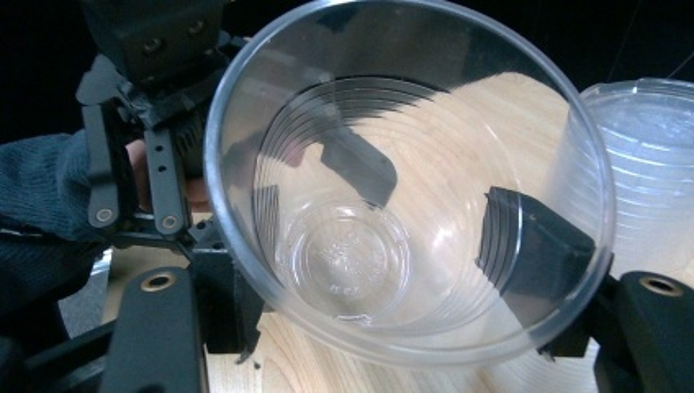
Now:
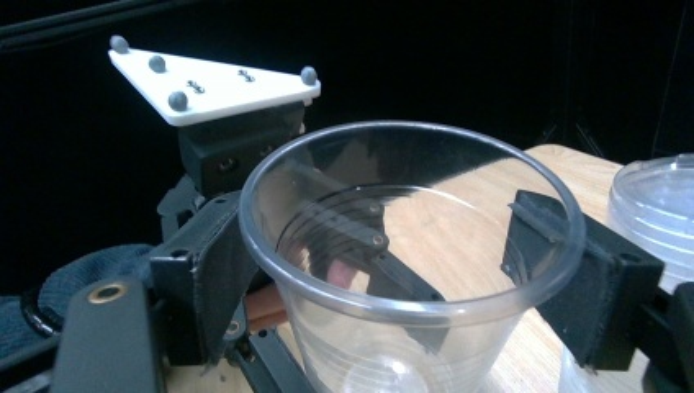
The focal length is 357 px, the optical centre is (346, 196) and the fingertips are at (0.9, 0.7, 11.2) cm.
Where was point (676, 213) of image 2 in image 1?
[628, 136]
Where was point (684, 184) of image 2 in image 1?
[640, 108]
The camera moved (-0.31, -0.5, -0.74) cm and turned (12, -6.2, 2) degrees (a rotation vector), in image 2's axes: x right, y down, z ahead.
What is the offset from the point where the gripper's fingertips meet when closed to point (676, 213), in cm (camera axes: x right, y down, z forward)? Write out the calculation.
In image 1: (628, 136)
Lens distortion: small, but the point shifts too little to triangulate reliably
Depth by eye ≈ 10.7 cm
Right of the camera = (x - centre x) × depth / focal length = (676 - 346) × 10.7 / 357 = 9.9 cm
Down from the camera = (y - centre y) × depth / focal length = (213 - 196) × 10.7 / 357 = 0.5 cm
Offset = (right, down, depth) - fingertips = (9.9, 0.5, 10.7) - (0.9, 0.7, 11.2) = (9.0, -0.2, -0.5) cm
Between the fingers? no
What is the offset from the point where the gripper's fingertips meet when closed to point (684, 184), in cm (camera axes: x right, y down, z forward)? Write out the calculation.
In image 1: (640, 108)
Lens distortion: small
Corrected for the turn = (640, 108) rotated by (-12, 6.2, -2) degrees = (697, 168)
Shift in y = 168 - 184 = -16 px
Pixels from centre = 168 - 196 = -28 px
Depth = (focal length × move down - pixels from centre × move ahead) / shift = (357 × (-0.5) - (-28) × (-0.74)) / (-16) = (-178.5 - 20.72) / (-16) = -199.22 / (-16) = 12.5 cm
Right of the camera ≈ 12.0 cm
Down from the camera ≈ -0.4 cm
Offset = (right, down, depth) - fingertips = (12.0, -0.4, 12.5) - (0.9, 0.7, 11.2) = (11.1, -1.1, 1.3) cm
Between the fingers? no
